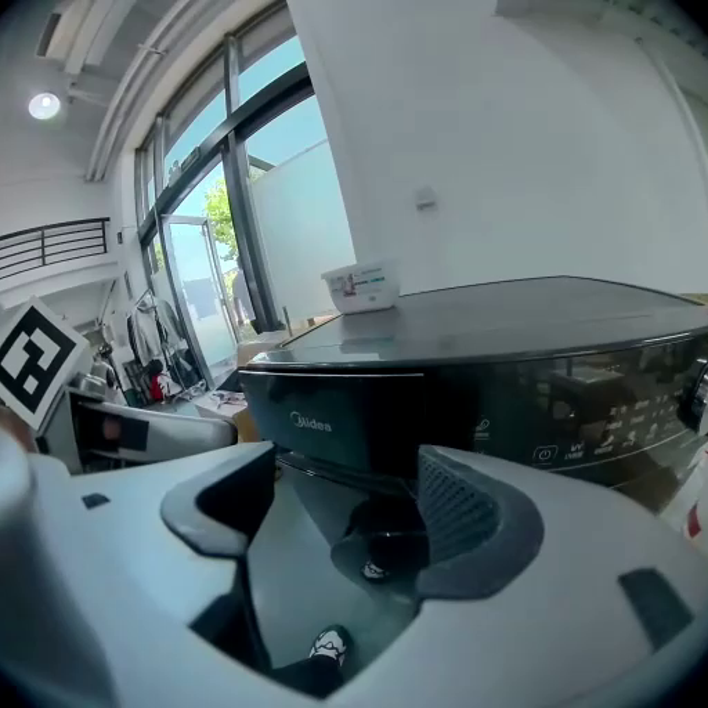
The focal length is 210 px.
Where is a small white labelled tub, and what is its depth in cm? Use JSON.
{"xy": [361, 288], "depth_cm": 38.9}
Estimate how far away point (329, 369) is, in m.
0.164
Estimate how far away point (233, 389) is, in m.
1.081
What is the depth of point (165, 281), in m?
2.280
